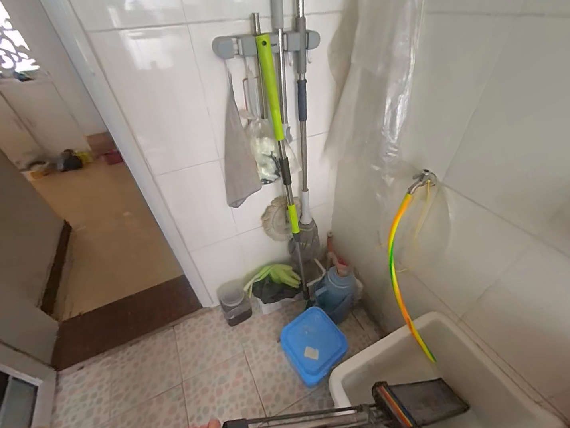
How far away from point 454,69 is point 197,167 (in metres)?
0.949

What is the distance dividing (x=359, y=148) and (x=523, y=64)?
1.436ft

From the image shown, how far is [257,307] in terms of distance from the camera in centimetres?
142.1

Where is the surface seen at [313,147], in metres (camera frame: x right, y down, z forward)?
(0.121, -0.283, 1.060)

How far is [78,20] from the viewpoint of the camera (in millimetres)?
570

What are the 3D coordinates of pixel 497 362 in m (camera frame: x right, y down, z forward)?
(0.665, 0.464, 0.773)

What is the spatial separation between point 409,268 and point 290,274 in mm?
620

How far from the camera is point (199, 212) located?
105.0 centimetres

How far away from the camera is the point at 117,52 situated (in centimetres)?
80.7

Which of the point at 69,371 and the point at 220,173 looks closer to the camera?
the point at 220,173

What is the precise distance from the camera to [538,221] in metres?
0.585

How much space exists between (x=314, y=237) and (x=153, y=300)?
1.009 m

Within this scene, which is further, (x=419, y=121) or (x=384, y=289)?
(x=384, y=289)

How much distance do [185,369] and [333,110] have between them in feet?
4.514

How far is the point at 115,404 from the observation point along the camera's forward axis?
3.659 ft

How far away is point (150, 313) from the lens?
1398mm

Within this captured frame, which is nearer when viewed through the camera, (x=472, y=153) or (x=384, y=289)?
(x=472, y=153)

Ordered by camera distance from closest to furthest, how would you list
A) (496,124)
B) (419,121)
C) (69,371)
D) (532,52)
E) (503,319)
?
(532,52)
(496,124)
(503,319)
(419,121)
(69,371)

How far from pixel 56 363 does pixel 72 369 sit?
0.279ft

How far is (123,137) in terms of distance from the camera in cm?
76.1

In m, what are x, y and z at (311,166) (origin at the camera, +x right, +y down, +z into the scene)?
(0.116, -0.208, 1.080)

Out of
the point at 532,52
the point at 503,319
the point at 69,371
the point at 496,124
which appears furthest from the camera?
the point at 69,371

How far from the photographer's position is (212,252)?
1186 mm
